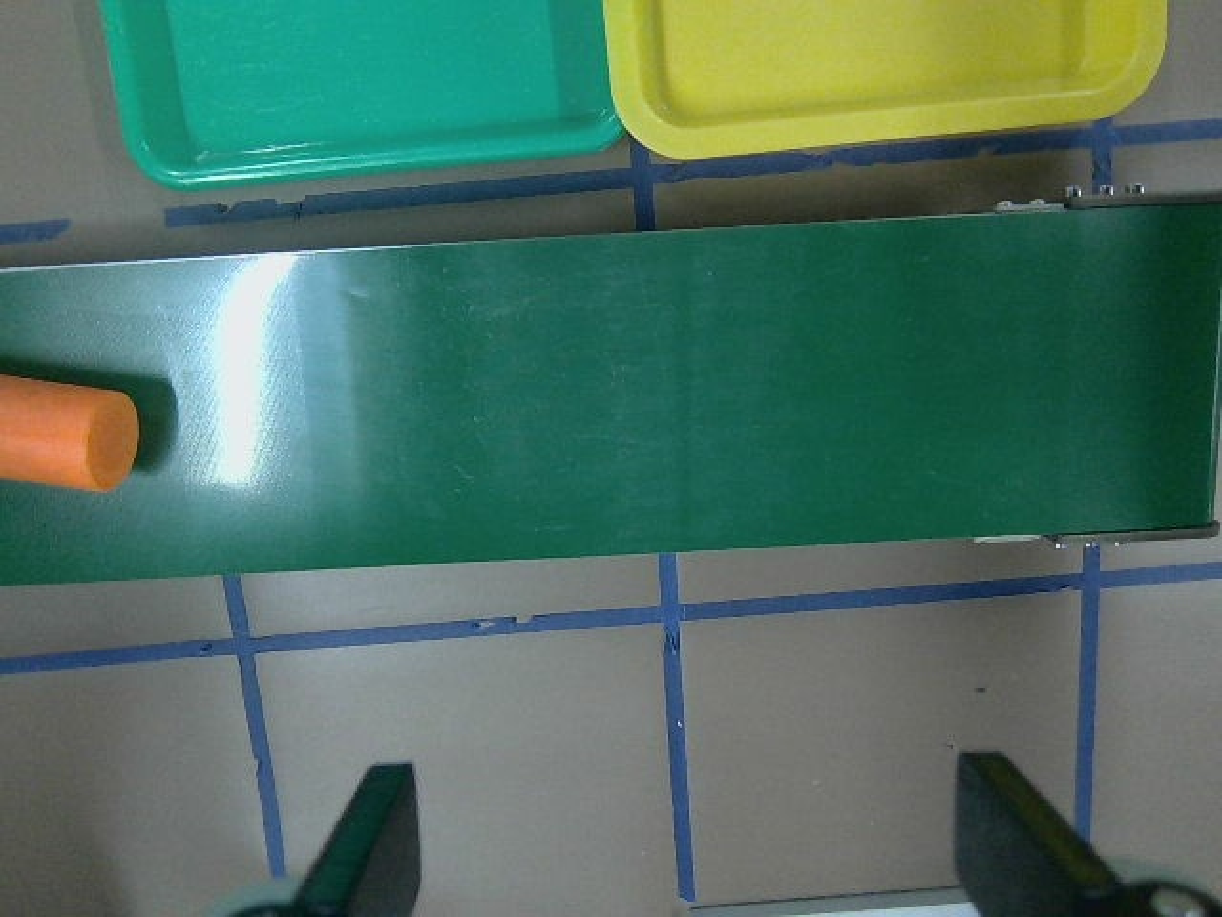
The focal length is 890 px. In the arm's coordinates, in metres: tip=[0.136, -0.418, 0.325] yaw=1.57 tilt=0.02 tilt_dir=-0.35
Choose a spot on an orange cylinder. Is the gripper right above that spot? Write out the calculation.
Orange cylinder: pixel (65, 434)
Where the gripper would land: (645, 509)
Offset right in the picture ≈ -0.254 m
Offset up in the picture ≈ 0.043 m
Picture right, in the arm's axes = (cos(yaw), sin(yaw)) = (cos(1.57), sin(1.57)) = (0.001, 1.000)
Picture up, in the arm's axes = (-sin(yaw), cos(yaw)) = (-1.000, 0.001)
Move = offset right · picture right + offset up · picture up = -0.254 · (0.001, 1.000) + 0.043 · (-1.000, 0.001) = (-0.043, -0.254) m
New position = tip + move = (0.136, -0.418) + (-0.043, -0.254) = (0.093, -0.672) m
Length of the move = √((-0.043)² + (-0.254)²) = 0.258 m
Lined up (within 0.02 m)? 0.258 ≥ 0.02, so no
